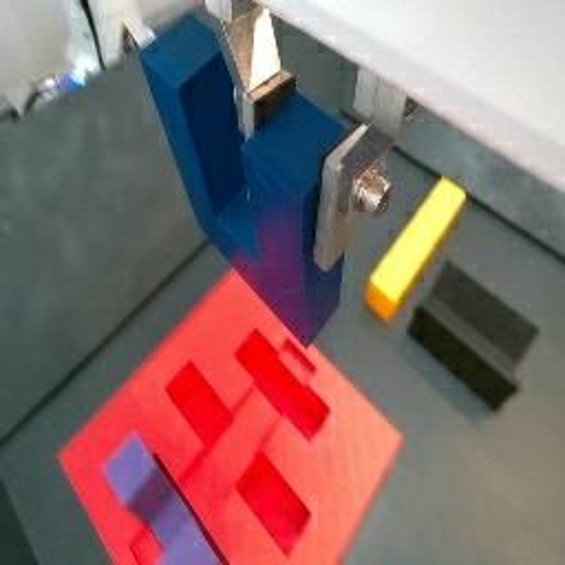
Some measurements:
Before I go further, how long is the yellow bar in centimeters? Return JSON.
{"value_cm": 20.1}
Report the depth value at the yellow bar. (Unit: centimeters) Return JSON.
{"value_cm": 45.6}
